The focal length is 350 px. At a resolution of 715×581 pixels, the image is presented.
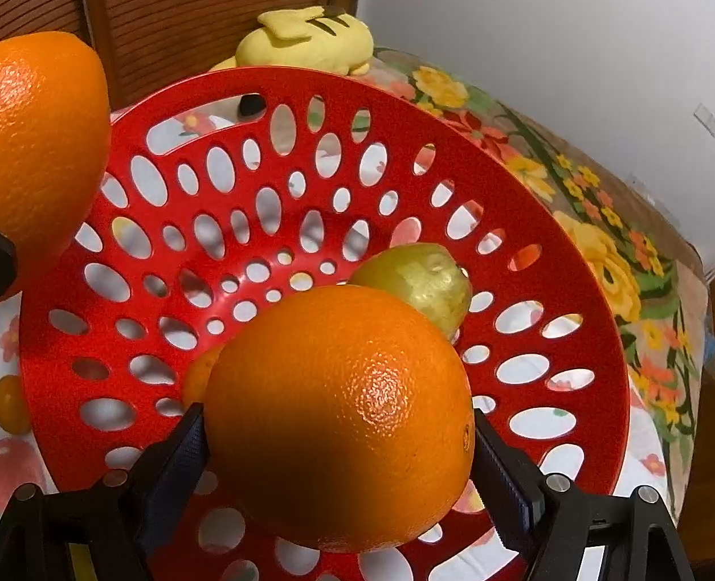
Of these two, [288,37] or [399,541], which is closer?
[399,541]

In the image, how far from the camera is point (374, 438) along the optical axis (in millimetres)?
73

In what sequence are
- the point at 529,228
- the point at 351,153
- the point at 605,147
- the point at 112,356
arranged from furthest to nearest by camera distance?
the point at 605,147
the point at 351,153
the point at 529,228
the point at 112,356

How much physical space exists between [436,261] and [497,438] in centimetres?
8.2

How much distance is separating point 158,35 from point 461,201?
78.5 cm

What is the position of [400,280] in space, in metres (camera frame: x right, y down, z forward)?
(0.018, -0.004, 0.149)

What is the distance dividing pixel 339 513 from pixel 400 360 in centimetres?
4.0

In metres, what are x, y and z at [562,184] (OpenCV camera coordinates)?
(0.570, -0.298, 0.823)

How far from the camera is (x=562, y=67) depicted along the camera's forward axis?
48.70 inches

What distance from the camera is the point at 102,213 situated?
128 millimetres

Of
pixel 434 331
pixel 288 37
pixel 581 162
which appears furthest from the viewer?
pixel 581 162

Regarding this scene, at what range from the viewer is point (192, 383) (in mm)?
135

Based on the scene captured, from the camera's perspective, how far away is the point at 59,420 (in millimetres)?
78

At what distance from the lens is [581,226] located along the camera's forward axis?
0.748 m

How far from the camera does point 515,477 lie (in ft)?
0.232

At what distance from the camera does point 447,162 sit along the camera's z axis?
18.3 centimetres

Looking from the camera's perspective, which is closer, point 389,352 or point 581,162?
point 389,352

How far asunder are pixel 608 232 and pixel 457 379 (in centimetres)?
95.1

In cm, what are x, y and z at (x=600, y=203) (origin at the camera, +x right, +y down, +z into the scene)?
(71.0, -26.2, 82.0)

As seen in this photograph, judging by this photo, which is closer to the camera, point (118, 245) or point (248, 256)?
point (118, 245)

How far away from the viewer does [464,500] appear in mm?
158

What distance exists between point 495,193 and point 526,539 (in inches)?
6.37

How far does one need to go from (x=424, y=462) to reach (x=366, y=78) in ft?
3.387
